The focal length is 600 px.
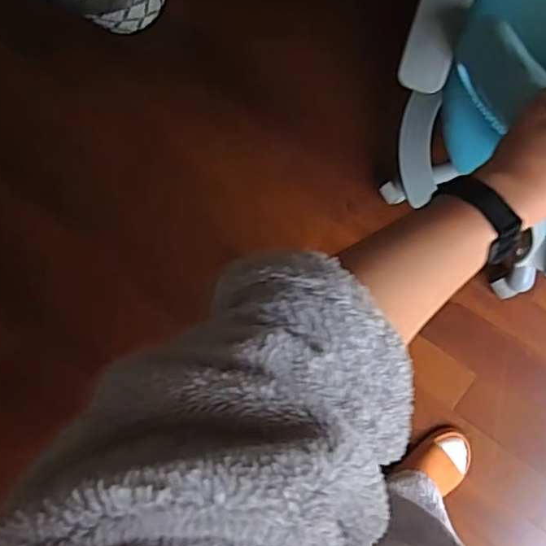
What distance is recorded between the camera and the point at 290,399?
0.25m

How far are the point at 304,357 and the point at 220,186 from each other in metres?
1.13

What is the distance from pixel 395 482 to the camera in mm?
1193

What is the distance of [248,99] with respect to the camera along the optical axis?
1351 mm

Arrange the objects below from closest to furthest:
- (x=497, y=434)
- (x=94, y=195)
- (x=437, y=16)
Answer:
(x=437, y=16) < (x=497, y=434) < (x=94, y=195)

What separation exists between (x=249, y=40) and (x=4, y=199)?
1.13 m

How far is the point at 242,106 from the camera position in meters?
1.35

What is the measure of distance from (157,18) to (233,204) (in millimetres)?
446

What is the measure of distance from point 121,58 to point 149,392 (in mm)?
1266

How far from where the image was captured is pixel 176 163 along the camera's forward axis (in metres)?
1.39

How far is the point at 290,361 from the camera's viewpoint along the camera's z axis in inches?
10.68

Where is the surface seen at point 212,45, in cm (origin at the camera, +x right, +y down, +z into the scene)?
(-13.6, -51.6, 134.5)

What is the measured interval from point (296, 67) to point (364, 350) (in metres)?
1.15

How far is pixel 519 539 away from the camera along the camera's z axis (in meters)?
1.27

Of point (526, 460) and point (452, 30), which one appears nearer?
point (452, 30)

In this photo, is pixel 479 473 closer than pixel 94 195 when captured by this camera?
Yes

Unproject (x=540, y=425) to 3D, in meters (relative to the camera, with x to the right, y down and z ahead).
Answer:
(0.562, 0.318, 1.265)

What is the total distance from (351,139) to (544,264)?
59.0 cm

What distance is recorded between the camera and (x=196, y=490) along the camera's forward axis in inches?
7.53

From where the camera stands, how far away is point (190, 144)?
1.38 metres

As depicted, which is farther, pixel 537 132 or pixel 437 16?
pixel 437 16

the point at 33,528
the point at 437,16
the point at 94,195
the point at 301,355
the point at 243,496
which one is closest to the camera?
the point at 33,528

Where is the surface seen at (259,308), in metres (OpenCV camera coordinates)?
(-0.007, 0.017, 0.299)
